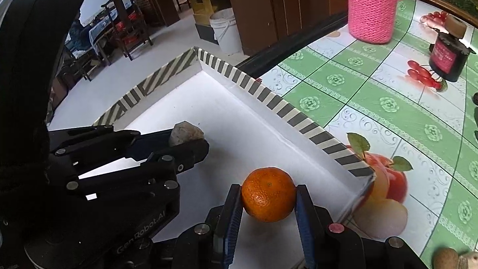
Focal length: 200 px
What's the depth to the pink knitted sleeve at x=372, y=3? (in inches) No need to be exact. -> 8 inches
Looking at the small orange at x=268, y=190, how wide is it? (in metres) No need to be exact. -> 0.03 metres
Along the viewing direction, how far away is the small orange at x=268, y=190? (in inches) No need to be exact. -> 4 inches
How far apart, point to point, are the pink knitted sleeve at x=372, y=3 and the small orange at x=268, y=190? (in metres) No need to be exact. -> 0.28 metres
